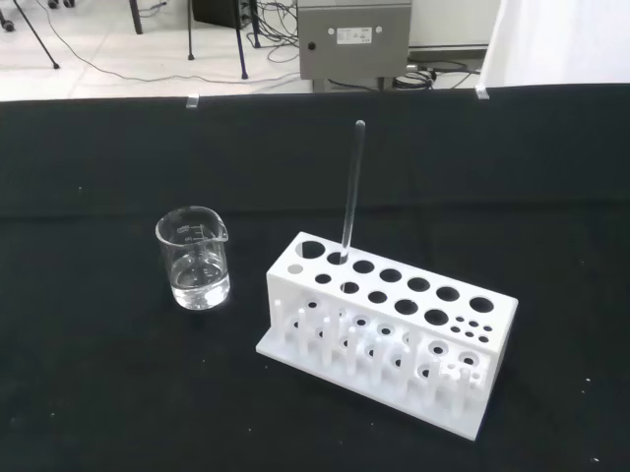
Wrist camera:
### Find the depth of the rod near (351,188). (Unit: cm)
53.5

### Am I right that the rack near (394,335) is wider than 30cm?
no

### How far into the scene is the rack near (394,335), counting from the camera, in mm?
552

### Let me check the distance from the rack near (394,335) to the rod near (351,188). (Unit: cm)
14.1

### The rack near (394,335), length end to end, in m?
0.230

